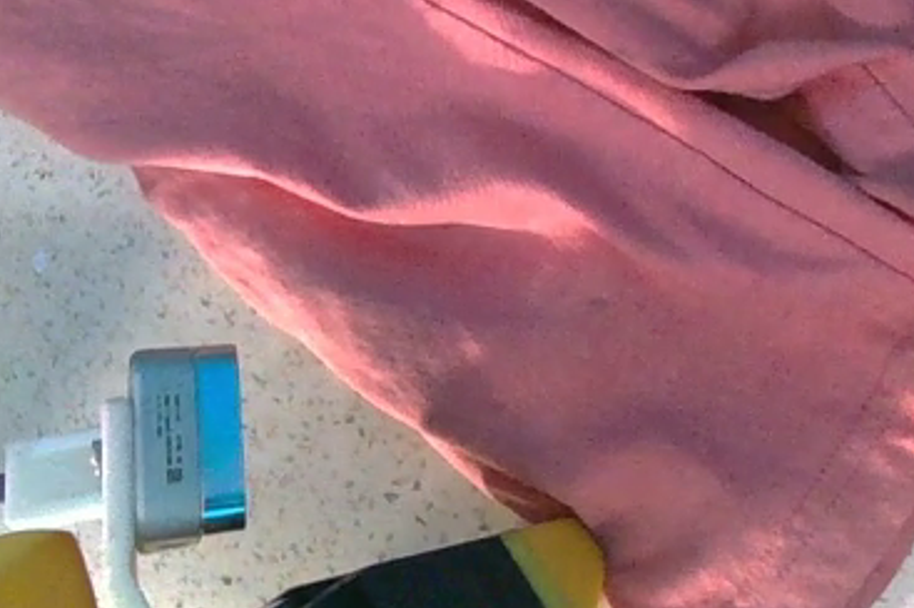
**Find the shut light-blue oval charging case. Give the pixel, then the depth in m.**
The camera can't see the shut light-blue oval charging case from here.

